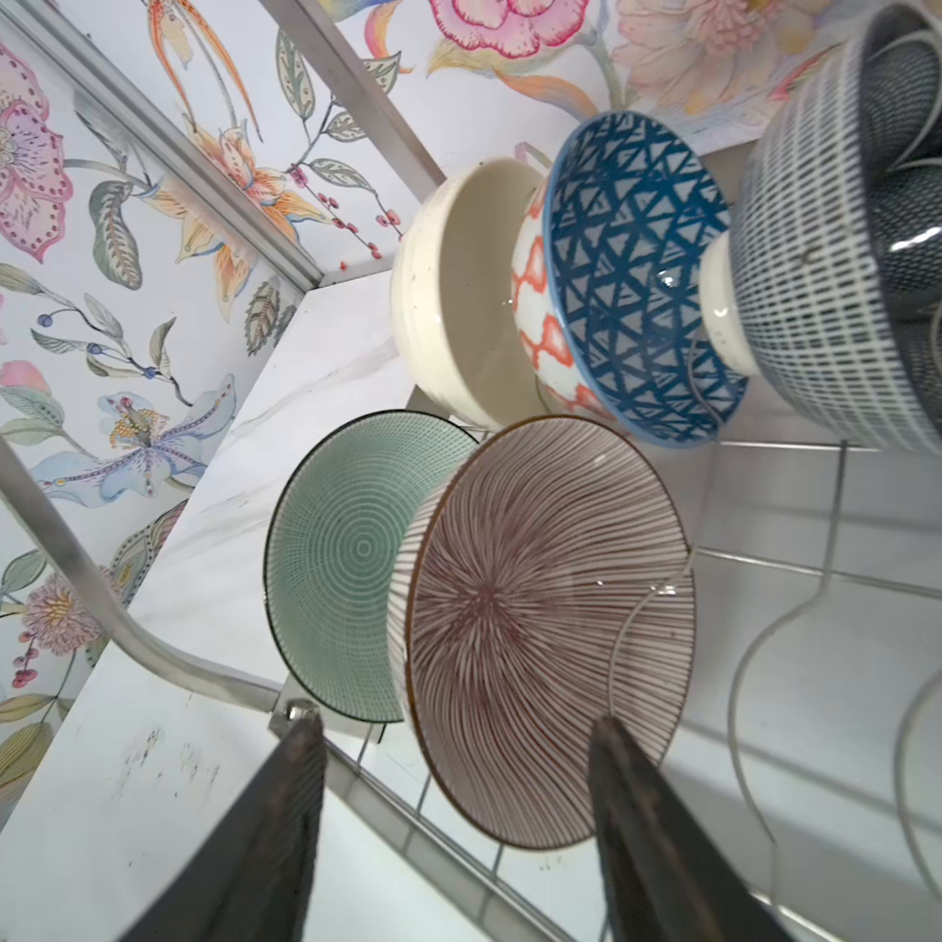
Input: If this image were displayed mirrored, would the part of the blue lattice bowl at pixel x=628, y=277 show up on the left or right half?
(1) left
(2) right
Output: (1) left
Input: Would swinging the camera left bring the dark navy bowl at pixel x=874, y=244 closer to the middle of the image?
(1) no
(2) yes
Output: (1) no
